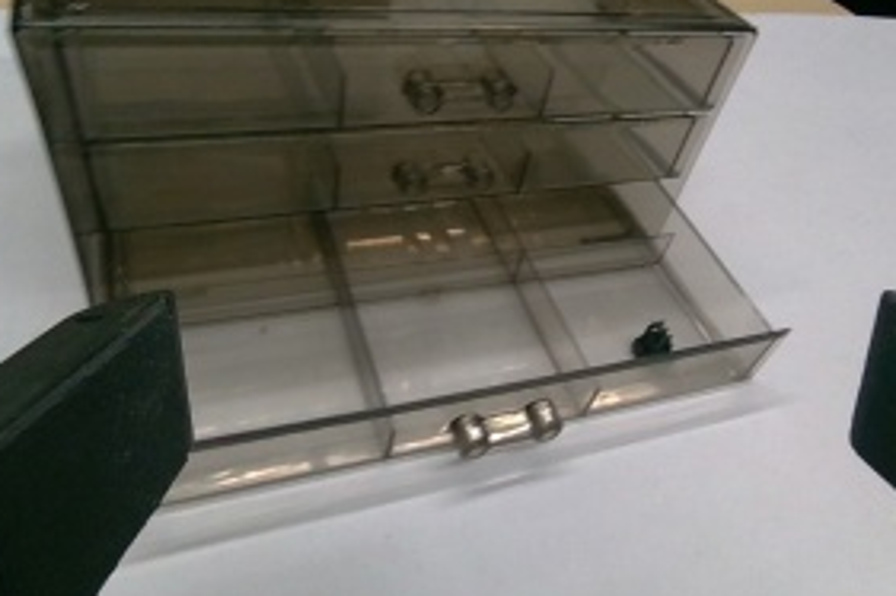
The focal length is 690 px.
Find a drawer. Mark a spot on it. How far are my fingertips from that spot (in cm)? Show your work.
Where the fingertips would meet: pixel (537, 321), depth ≈ 11.2 cm
Drawer: pixel (186, 180), depth ≈ 21.1 cm
Ahead = object depth − fingertip depth = 21.1 − 11.2 = 9.9 cm
Right of the fingertips ≈ -9.8 cm
Down from the fingertips ≈ -4.2 cm
Straight-line distance = √(ahead² + right² + down²) = √(9.9² + (-9.8)² + (-4.2)²) = 14.5 cm
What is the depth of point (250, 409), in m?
0.224
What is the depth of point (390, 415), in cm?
20.1
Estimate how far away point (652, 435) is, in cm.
24.7
